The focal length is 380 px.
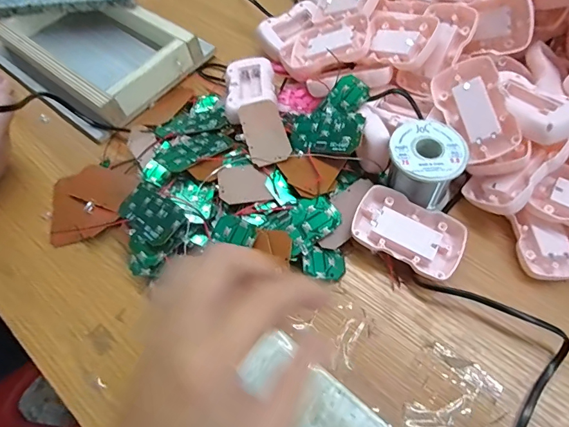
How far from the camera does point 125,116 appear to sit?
0.43m

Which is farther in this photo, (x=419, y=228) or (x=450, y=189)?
(x=450, y=189)

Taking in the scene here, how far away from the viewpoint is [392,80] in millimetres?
387

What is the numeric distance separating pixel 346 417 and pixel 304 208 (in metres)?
0.16

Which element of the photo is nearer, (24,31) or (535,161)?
(535,161)

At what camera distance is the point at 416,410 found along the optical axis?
0.27 meters

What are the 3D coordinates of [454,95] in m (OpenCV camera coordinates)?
(0.152, -0.106, 0.331)

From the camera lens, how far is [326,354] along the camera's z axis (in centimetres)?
29.6

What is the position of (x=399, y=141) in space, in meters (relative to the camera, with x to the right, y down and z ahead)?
(0.096, -0.061, 0.314)

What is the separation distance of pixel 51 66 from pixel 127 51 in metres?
0.14

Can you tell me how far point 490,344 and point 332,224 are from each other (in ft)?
0.49

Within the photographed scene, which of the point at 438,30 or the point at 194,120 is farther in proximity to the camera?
the point at 194,120

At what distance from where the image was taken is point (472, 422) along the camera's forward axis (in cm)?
26.8

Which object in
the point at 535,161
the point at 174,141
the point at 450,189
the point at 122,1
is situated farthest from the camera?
the point at 122,1

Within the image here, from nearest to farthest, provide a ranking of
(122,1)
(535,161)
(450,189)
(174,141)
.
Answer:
(535,161), (450,189), (174,141), (122,1)

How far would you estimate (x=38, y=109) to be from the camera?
45.0cm

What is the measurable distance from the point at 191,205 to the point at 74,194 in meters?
0.14

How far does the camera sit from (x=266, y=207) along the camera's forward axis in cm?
33.7

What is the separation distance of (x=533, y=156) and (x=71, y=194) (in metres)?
0.43

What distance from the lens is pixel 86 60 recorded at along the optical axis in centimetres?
57.6

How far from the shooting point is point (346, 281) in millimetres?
324

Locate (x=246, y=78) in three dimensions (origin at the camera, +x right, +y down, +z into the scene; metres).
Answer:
(-0.041, -0.150, 0.418)

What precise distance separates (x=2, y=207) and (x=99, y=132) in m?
0.12
